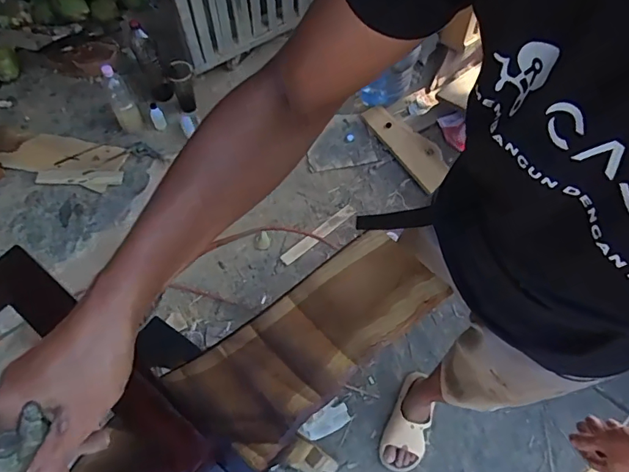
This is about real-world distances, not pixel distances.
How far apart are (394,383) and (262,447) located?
2.753ft

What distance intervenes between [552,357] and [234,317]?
1069 millimetres

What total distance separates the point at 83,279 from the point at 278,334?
1.108 m

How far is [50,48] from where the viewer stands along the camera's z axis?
5.779ft

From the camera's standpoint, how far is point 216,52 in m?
1.654

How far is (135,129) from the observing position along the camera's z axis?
1.619 metres

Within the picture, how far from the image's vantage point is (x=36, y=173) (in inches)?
61.11

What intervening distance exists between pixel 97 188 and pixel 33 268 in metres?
0.974

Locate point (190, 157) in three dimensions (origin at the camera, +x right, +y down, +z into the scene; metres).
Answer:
(-0.104, -0.066, 0.386)

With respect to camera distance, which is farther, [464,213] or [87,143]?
[87,143]

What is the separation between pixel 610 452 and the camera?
60.8 centimetres

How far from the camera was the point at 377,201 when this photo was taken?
5.409ft

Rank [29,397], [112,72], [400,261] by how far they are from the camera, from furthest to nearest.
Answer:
[112,72], [400,261], [29,397]

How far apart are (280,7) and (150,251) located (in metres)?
1.619

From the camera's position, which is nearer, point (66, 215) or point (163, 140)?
point (66, 215)

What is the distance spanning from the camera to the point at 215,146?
1.287 ft

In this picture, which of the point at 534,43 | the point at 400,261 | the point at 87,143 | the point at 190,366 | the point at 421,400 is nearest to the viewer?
the point at 534,43

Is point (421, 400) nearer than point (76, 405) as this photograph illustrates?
No

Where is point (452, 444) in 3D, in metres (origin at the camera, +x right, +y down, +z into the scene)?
(0.378, 0.572, 1.258)

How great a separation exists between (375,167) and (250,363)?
1.196 metres

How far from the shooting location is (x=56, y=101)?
1683mm

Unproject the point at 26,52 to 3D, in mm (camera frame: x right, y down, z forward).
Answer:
(-1095, -697, 1750)

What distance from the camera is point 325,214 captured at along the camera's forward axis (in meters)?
1.626
